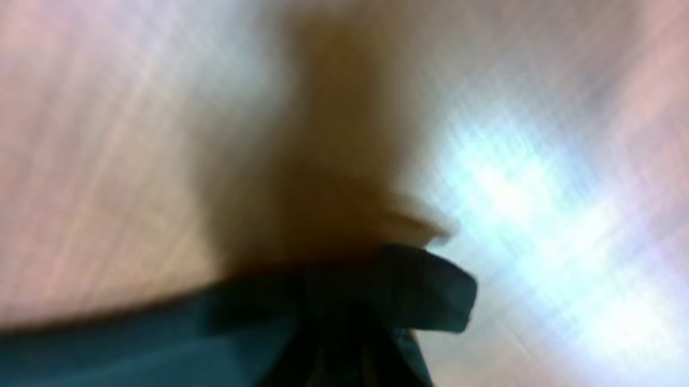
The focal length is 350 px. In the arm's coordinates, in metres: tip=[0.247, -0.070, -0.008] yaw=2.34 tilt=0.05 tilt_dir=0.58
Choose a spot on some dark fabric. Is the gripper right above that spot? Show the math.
Dark fabric: at (305, 327)
Where the gripper would land: (340, 311)
Error right in the image ≈ -0.007 m
Error up in the image ≈ 0.014 m, after correcting for the viewing angle (in raw pixels, the point is below the landing spot)
Image right, in the arm's axes = (cos(yaw), sin(yaw)) = (cos(2.34), sin(2.34)) = (-0.696, 0.718)
Image up, in the arm's axes = (-sin(yaw), cos(yaw)) = (-0.718, -0.696)
Move = error right * image right + error up * image up = -0.007 * (-0.696, 0.718) + 0.014 * (-0.718, -0.696) = (-0.005, -0.015) m
New position = tip + move = (0.247, -0.070) + (-0.005, -0.015) = (0.242, -0.085) m
Distance to move = sqrt((-0.005)^2 + (-0.015)^2) = 0.016 m
Lined up (within 0.02 m)? 0.016 < 0.02, so yes
